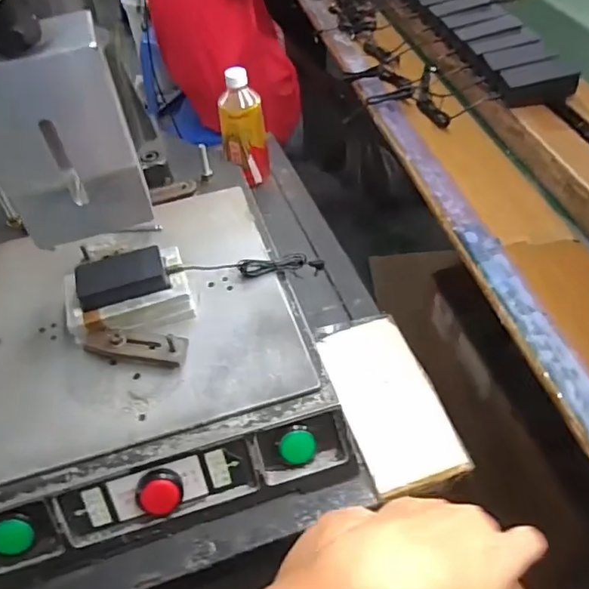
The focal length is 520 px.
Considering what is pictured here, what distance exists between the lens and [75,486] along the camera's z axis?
479mm

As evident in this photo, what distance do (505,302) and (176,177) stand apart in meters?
0.478

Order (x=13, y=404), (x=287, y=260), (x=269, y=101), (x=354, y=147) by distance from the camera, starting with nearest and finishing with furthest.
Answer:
(x=13, y=404)
(x=287, y=260)
(x=269, y=101)
(x=354, y=147)

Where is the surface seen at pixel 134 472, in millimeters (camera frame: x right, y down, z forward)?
(-151, 168, 491)

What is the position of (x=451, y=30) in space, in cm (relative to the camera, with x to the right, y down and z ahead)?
(24.7, -41.5, 82.8)

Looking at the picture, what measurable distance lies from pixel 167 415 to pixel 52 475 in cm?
11.6

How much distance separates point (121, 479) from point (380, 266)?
123.4 centimetres

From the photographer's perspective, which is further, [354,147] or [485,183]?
[354,147]

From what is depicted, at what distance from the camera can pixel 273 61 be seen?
50.67 inches

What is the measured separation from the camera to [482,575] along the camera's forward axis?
11.13 inches

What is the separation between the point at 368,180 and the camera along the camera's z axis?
5.158 ft

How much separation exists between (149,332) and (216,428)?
0.133 m

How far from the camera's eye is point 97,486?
495 millimetres

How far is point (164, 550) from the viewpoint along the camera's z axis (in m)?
0.507

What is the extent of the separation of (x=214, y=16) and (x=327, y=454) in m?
1.041

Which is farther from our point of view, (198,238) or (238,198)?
(238,198)

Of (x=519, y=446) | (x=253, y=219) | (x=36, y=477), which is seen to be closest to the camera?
(x=36, y=477)

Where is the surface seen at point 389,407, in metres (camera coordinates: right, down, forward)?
(0.106, 0.127, 0.596)

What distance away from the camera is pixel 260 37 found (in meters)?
1.240

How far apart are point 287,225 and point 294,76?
65.9cm

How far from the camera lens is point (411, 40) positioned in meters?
0.951

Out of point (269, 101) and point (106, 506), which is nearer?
point (106, 506)

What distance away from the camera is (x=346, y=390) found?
61.1 centimetres
